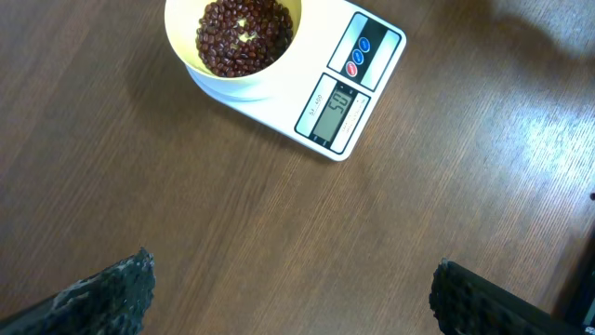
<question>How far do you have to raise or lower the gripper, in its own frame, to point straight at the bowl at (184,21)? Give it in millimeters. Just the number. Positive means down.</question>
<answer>-71</answer>
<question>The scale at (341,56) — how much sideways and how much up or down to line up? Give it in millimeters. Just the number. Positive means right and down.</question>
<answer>44, -39</answer>
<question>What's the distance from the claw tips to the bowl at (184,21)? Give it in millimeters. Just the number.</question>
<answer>261</answer>
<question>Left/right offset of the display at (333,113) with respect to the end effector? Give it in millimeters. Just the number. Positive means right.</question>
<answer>36</answer>
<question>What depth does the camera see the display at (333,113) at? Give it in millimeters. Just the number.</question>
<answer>306</answer>
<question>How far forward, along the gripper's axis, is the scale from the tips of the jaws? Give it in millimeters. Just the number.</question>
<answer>256</answer>
